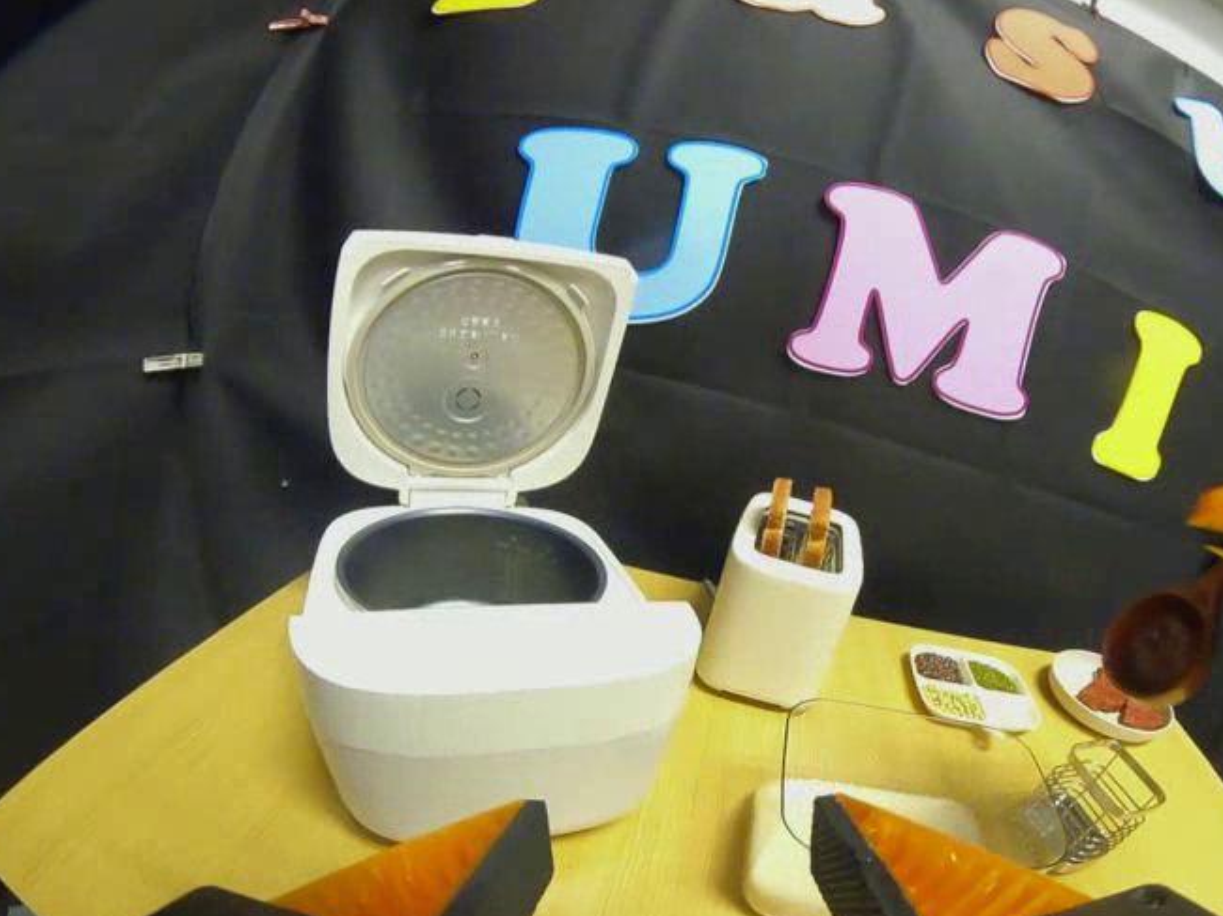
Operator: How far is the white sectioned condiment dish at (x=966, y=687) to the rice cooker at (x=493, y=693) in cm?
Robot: 56.0
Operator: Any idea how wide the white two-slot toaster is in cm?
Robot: 12.1
